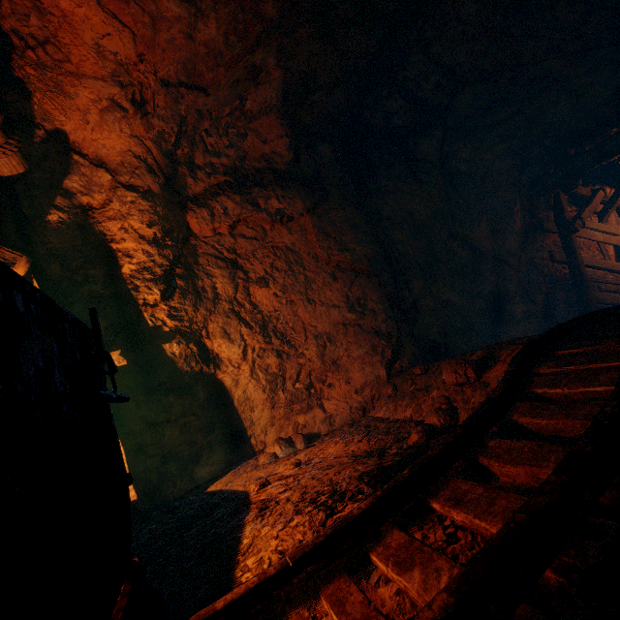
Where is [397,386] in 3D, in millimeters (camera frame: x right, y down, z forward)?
(1076, 933, 3805)

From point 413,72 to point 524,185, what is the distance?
3834 mm

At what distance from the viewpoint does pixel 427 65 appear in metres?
4.76

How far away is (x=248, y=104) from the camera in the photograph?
4.25 m

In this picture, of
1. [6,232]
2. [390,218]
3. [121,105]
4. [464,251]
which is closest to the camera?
[6,232]

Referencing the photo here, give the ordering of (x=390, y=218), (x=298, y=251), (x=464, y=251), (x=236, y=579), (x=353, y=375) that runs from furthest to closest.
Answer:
(x=464, y=251) > (x=390, y=218) > (x=298, y=251) > (x=353, y=375) > (x=236, y=579)

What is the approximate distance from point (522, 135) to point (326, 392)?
650 cm

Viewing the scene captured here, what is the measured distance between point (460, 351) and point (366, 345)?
4.72 ft

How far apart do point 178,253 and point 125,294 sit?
0.80m

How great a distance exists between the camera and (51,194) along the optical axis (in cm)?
333

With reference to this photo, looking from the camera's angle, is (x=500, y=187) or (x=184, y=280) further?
(x=500, y=187)

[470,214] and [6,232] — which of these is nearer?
[6,232]

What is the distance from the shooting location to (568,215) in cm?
648

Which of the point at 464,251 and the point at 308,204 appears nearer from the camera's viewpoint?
the point at 308,204

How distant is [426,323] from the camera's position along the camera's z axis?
4.71 meters

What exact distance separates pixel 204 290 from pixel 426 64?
15.7ft

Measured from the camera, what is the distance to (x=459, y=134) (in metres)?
6.12

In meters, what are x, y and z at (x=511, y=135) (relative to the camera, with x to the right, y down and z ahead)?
(4.06, -3.52, 6.24)

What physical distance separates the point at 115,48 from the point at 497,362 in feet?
14.8

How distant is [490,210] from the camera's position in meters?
6.50

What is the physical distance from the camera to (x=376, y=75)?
16.6ft

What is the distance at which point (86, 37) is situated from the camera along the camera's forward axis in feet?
9.07

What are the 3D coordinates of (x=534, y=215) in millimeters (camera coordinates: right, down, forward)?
(4863, -2048, 6723)
